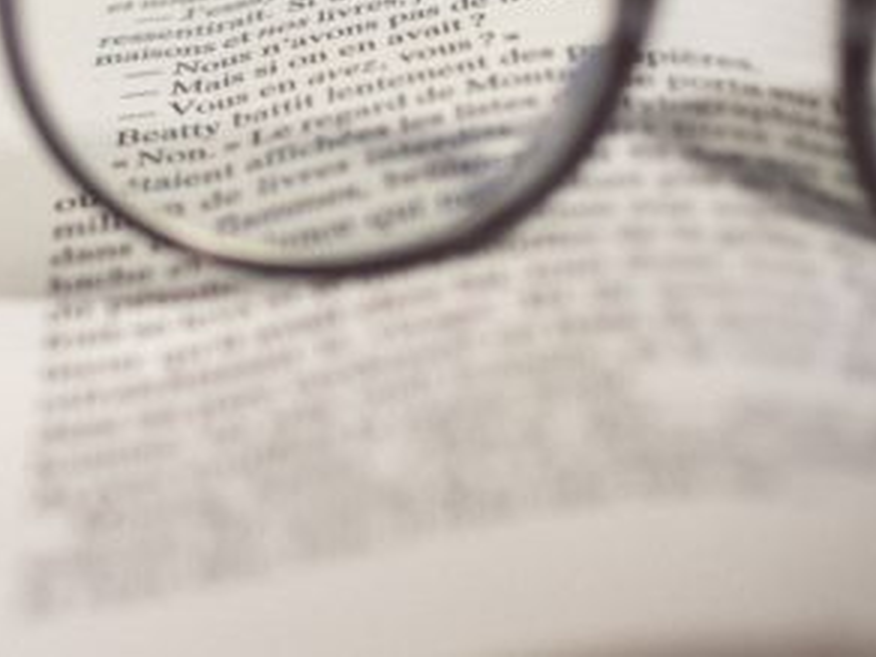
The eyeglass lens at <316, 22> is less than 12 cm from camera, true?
no
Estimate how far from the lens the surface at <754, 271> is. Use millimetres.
171 mm
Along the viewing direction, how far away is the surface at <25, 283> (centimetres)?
18 cm
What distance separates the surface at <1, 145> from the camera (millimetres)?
191 mm
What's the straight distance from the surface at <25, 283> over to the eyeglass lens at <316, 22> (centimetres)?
3 cm
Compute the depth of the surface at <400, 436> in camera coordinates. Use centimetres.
16 cm
